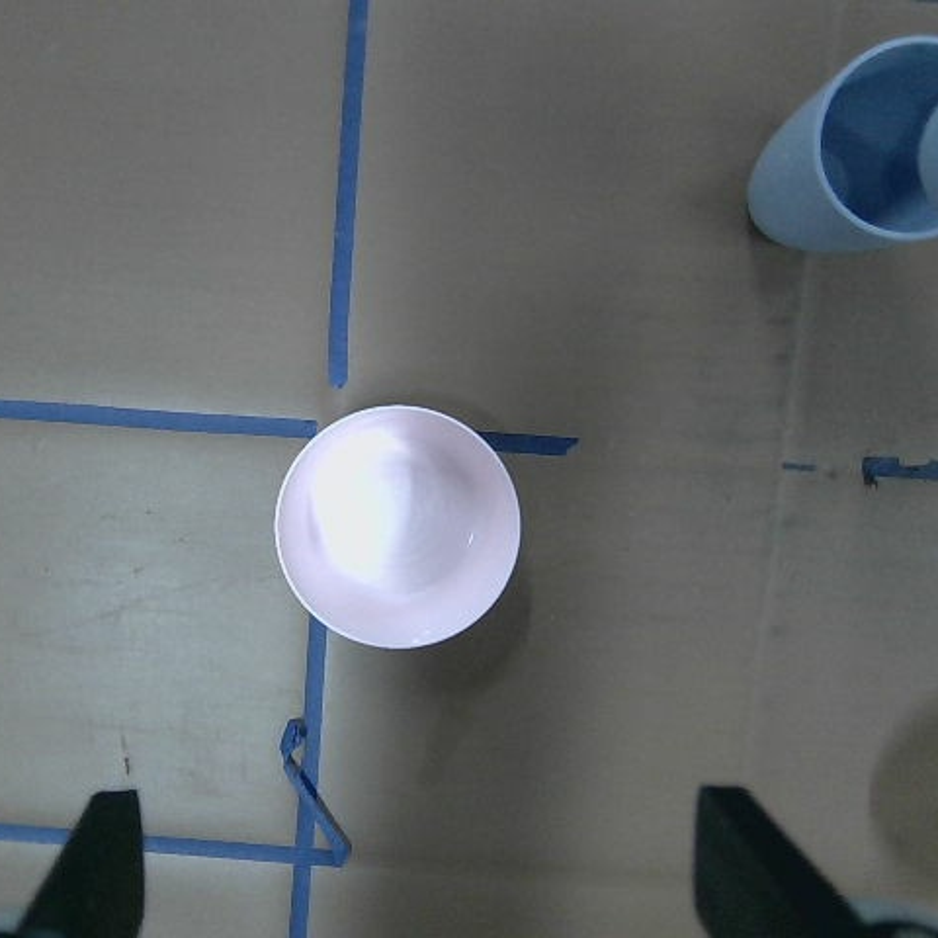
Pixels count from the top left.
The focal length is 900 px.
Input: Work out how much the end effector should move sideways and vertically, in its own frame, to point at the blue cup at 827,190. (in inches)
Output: 6.9 to the right and 5.8 up
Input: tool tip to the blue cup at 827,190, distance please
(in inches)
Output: 12.4
